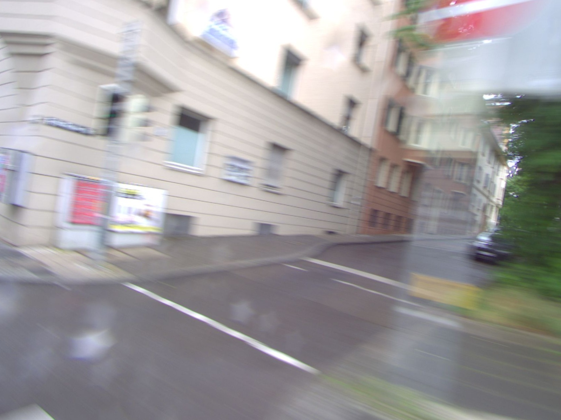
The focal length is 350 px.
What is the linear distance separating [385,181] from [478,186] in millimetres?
26378

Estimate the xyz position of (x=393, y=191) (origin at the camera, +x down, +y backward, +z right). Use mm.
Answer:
(-1045, -20689, 6854)

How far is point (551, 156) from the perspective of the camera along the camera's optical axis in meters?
6.65

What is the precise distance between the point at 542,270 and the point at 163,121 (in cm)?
986

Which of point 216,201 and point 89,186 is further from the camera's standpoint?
point 216,201

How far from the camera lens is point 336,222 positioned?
15985 millimetres

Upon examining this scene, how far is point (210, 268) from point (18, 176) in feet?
13.2

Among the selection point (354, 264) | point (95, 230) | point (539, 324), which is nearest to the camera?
point (539, 324)

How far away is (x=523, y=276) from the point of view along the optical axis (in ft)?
25.5

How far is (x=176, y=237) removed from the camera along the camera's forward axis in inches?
377

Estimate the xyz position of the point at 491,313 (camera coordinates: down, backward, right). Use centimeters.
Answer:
(185, -615, 389)

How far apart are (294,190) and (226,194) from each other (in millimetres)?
3399

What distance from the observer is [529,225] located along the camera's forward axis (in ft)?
24.4

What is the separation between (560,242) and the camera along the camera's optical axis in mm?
7475

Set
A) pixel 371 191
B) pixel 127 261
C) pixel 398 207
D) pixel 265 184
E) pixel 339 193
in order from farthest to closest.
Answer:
1. pixel 398 207
2. pixel 371 191
3. pixel 339 193
4. pixel 265 184
5. pixel 127 261

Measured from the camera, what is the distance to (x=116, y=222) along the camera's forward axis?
785 centimetres

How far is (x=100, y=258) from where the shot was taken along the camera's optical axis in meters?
6.33

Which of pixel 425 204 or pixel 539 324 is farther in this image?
pixel 425 204

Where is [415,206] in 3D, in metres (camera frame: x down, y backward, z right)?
(-0.22, -23.93, 9.49)

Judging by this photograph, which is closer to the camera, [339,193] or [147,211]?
[147,211]

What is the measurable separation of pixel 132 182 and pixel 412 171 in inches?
736

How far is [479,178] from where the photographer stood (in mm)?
40413

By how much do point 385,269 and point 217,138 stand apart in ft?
19.9
